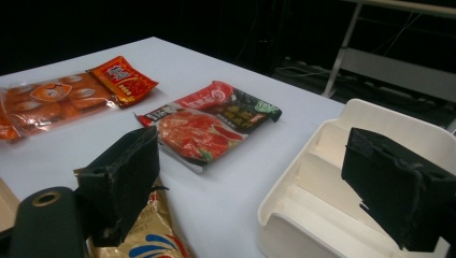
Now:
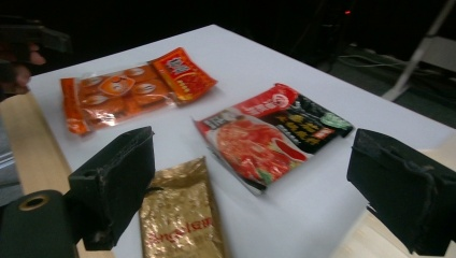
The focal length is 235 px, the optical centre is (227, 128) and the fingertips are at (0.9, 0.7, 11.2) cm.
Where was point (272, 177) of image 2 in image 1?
[212, 155]
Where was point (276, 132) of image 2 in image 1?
[215, 120]
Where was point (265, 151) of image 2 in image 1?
[204, 134]
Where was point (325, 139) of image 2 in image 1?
[258, 122]
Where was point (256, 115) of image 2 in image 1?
[196, 108]
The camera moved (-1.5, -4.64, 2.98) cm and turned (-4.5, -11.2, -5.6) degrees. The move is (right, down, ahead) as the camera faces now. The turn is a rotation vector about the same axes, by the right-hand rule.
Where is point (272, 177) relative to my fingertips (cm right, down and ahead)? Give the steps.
In image 1: (212, 155)
Lens distortion: small
Without the rotation = (212, 155) rotated by (4.5, 11.2, 5.6) degrees = (256, 137)
Parallax in y = 137 − 177 = -40 px
Pixels from centre = 137 − 128 = 9 px
Depth = (focal length × move down − pixels from centre × move ahead) / parallax = (235 × (-4.64) − 9 × 2.98) / (-40) = (-1090.4 − 26.82) / (-40) = -1117.22 / (-40) = 27.9 cm
Right of the camera = (x − centre x) × depth / focal length = (272 − 227) × 27.9 / 235 = 5.3 cm
Down from the camera = (y − centre y) × depth / focal length = (177 − 128) × 27.9 / 235 = 5.8 cm
Offset = (right, down, depth) − fingertips = (5.3, 5.8, 27.9) − (0.9, 0.7, 11.2) = (4.4, 5.1, 16.7) cm
Would the fingertips close on that exact spot? no
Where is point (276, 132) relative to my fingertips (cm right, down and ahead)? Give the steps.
In image 1: (215, 120)
Lens distortion: small
Without the rotation = (215, 120) rotated by (4.5, 11.2, 5.6) degrees = (263, 102)
Parallax in y = 102 − 132 = -30 px
Pixels from centre = 102 − 128 = -26 px
Depth = (focal length × move down − pixels from centre × move ahead) / parallax = (235 × (-4.64) − (-26) × 2.98) / (-30) = (-1090.4 − (-77.48)) / (-30) = -1012.92 / (-30) = 33.8 cm
Right of the camera = (x − centre x) × depth / focal length = (276 − 227) × 33.8 / 235 = 7.0 cm
Down from the camera = (y − centre y) × depth / focal length = (132 − 128) × 33.8 / 235 = 0.6 cm
Offset = (right, down, depth) − fingertips = (7.0, 0.6, 33.8) − (0.9, 0.7, 11.2) = (6.1, -0.1, 22.6) cm
Would the fingertips close on that exact spot? no
